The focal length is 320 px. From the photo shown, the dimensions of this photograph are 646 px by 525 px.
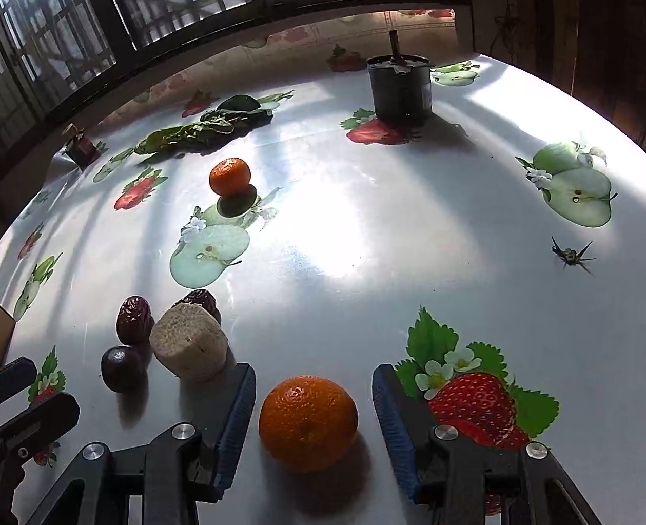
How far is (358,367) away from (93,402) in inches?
6.22

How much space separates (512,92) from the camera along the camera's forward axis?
0.258 m

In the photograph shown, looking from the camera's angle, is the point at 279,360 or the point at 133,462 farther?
the point at 279,360

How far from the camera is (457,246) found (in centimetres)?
16.0

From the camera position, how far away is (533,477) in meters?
0.051

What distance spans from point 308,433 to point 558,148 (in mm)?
264

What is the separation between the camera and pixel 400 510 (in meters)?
0.085

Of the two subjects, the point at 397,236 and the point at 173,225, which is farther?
the point at 173,225

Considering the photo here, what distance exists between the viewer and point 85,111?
0.972 meters

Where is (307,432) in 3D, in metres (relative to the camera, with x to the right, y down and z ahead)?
(-0.005, 0.053, 0.088)

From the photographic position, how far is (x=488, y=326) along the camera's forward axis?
12.6cm

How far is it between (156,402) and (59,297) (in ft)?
0.591

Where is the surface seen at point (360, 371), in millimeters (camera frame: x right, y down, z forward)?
(16, 46, 127)

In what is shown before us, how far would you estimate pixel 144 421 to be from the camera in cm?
12.7

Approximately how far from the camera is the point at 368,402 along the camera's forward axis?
11.7 cm

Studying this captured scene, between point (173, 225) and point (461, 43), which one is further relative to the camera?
point (461, 43)

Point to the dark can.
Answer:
[399, 89]

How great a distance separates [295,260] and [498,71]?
1.154 ft
